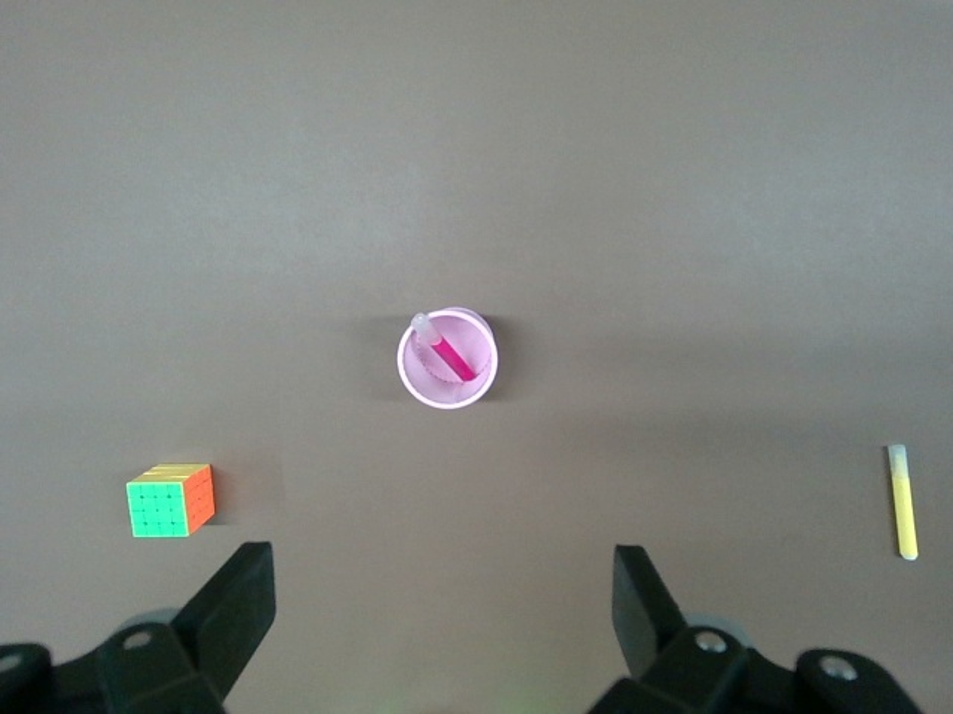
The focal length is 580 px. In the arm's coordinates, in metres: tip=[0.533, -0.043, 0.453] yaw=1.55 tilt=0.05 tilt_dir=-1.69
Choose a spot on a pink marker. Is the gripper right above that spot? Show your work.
Pink marker: at (428, 333)
Where the gripper would land: (493, 385)
Error right in the picture: about -0.054 m
Error up in the picture: about 0.060 m
Picture right, in the arm's axes = (cos(yaw), sin(yaw)) = (cos(1.55), sin(1.55)) = (0.021, 1.000)
Picture up, in the arm's axes = (-sin(yaw), cos(yaw)) = (-1.000, 0.021)
Move = error right * picture right + error up * picture up = -0.054 * (0.021, 1.000) + 0.060 * (-1.000, 0.021) = (-0.061, -0.053) m
Goal = tip + move = (0.533, -0.043) + (-0.061, -0.053) = (0.472, -0.096) m
Distance to move = sqrt((-0.061)^2 + (-0.053)^2) = 0.081 m
Lined up (within 0.02 m)? 0.081 >= 0.02, so no
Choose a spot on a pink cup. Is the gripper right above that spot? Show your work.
Pink cup: at (428, 378)
Where the gripper would land: (493, 385)
Error right in the picture: about -0.066 m
Error up in the picture: about 0.012 m
Picture right, in the arm's axes = (cos(yaw), sin(yaw)) = (cos(1.55), sin(1.55)) = (0.021, 1.000)
Picture up, in the arm's axes = (-sin(yaw), cos(yaw)) = (-1.000, 0.021)
Move = error right * picture right + error up * picture up = -0.066 * (0.021, 1.000) + 0.012 * (-1.000, 0.021) = (-0.013, -0.066) m
Goal = tip + move = (0.533, -0.043) + (-0.013, -0.066) = (0.520, -0.109) m
Distance to move = sqrt((-0.013)^2 + (-0.066)^2) = 0.067 m
Lined up (within 0.02 m)? 0.067 >= 0.02, so no
